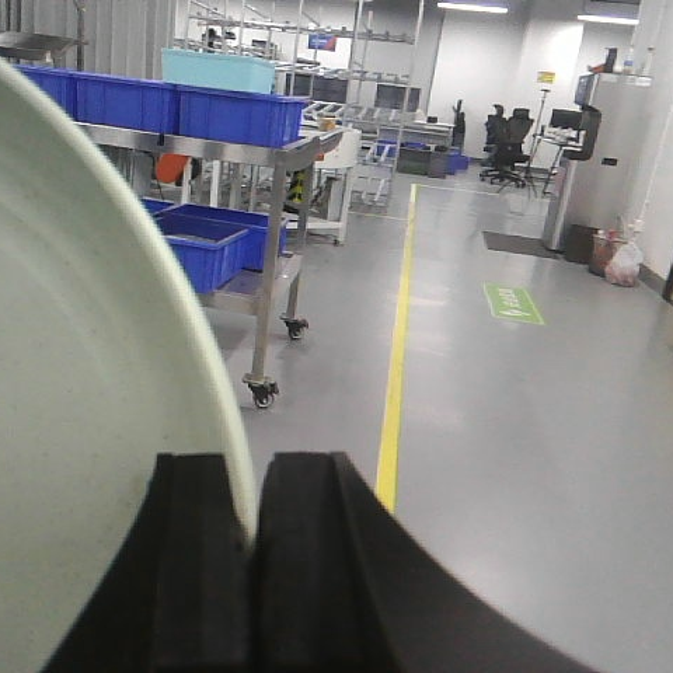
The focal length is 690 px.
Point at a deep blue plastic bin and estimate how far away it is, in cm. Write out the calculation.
Pixel: (267, 119)
Edges: (237, 142), (242, 93)
Size in the image = √((242 - 237)² + (142 - 93)²) = 49 px
Physical size ≈ 15.1 cm
Distance from the camera = focal length · physical size / size in the image = 690 · 15.1 / 49 = 212.6 cm
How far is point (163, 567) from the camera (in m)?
0.083
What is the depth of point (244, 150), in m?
2.162
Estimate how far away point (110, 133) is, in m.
2.281
